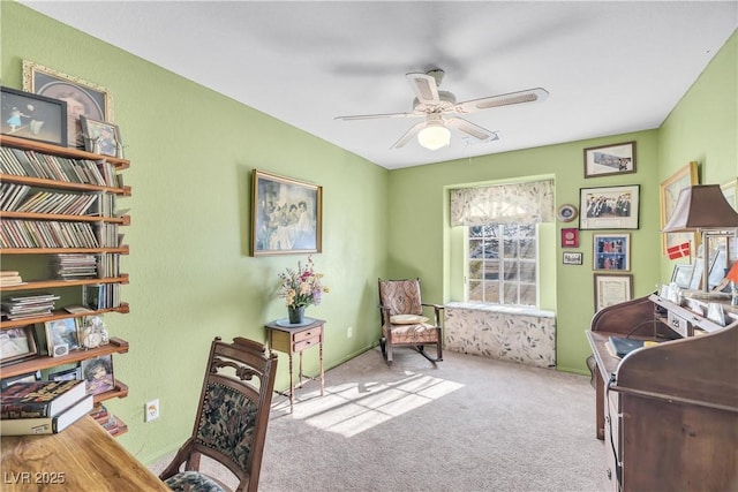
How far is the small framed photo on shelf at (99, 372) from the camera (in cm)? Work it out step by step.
Edges: (97, 356), (97, 395)
Real size ≈ 20.0 cm
Size in the image = 395 - 356 = 39 px
Focal length ≈ 330 px
Distance from the camera = focal length · real size / size in the image = 330 · 20.0 / 39 = 169.2 cm
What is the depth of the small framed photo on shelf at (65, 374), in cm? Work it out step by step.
Edges: (48, 375), (81, 374)
Real size ≈ 16.3 cm
Size in the image = √((81 - 48)² + (375 - 374)²) = 33 px
Distance from the camera = focal length · real size / size in the image = 330 · 16.3 / 33 = 163.0 cm
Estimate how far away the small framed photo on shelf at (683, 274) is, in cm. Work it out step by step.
Edges: (687, 263), (681, 288)
Real size ≈ 16.5 cm
Size in the image = √((687 - 681)² + (288 - 263)²) = 26 px
Distance from the camera = focal length · real size / size in the image = 330 · 16.5 / 26 = 209.4 cm
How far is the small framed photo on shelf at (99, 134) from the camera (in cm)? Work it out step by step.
Edges: (81, 116), (122, 157)
Real size ≈ 30.6 cm
Size in the image = √((122 - 81)² + (157 - 116)²) = 58 px
Distance from the camera = focal length · real size / size in the image = 330 · 30.6 / 58 = 174.1 cm
